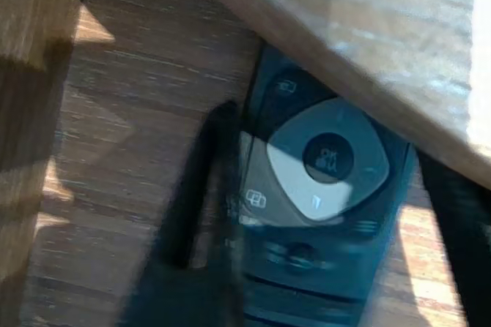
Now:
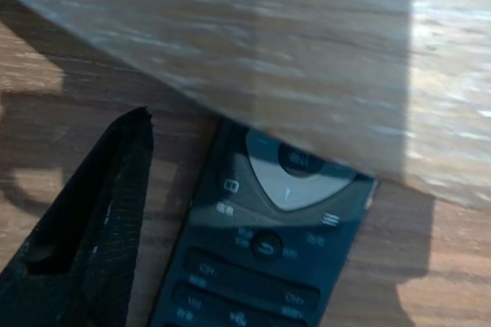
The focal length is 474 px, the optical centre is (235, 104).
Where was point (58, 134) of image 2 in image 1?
[138, 140]
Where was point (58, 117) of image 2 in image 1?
[140, 121]
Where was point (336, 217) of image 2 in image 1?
moved
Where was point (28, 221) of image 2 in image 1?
[96, 227]
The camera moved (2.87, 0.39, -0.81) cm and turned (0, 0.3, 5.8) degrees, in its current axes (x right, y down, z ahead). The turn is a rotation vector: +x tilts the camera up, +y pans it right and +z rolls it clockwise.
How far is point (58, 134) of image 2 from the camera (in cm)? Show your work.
In image 1: (138, 140)
Lens distortion: small
Without the rotation = (138, 140) rotated by (0, -0.3, -5.8) degrees = (140, 150)
Parallax in x = 140 - 58 = 82 px
Pixels from centre = 140 - 235 = -95 px
Depth = (focal length × move right - pixels from centre × move ahead) / parallax = (474 × 2.87 - (-95) × (-0.81)) / 82 = (1360.38 - 76.95) / 82 = 1283.43 / 82 = 15.7 cm
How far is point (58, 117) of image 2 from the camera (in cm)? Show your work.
In image 1: (140, 121)
Lens distortion: small
Without the rotation = (140, 121) rotated by (0, -0.3, -5.8) degrees = (140, 131)
Parallax in x = 140 - 58 = 82 px
Pixels from centre = 140 - 235 = -95 px
Depth = (focal length × move right - pixels from centre × move ahead) / parallax = (474 × 2.87 - (-95) × (-0.81)) / 82 = (1360.38 - 76.95) / 82 = 1283.43 / 82 = 15.7 cm
